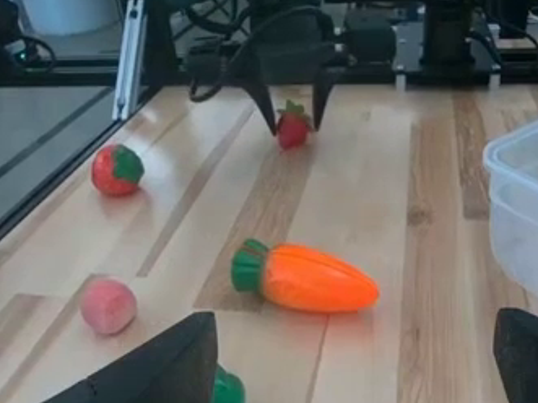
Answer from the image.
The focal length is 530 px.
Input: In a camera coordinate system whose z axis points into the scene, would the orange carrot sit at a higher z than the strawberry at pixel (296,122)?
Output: No
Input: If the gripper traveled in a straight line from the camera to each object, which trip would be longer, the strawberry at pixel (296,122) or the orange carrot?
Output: The strawberry
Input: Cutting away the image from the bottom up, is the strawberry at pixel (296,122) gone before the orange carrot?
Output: No
